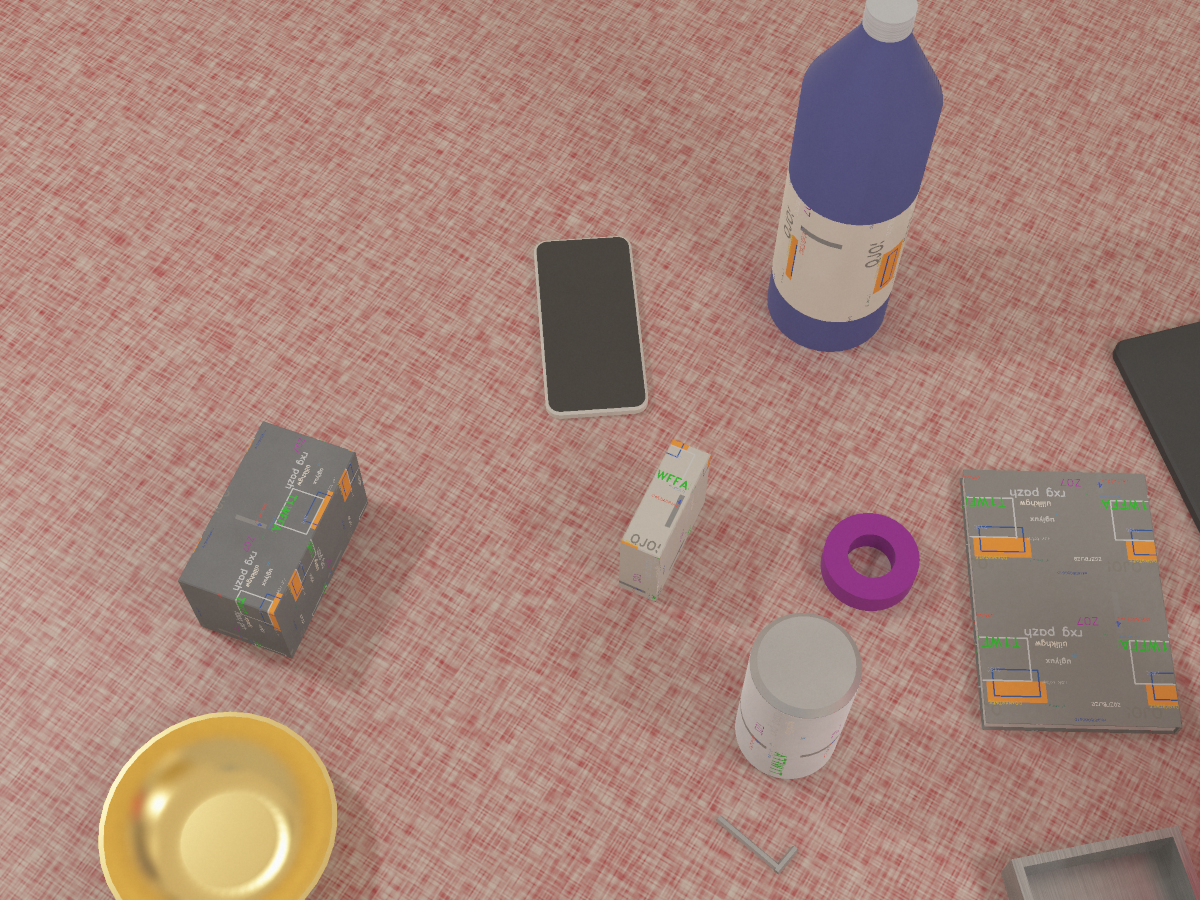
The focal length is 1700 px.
- width of the book in scene (cm): 13
- required jaw opening for the phone (cm): 7
- foreground pick, the phone vs the hex key: hex key
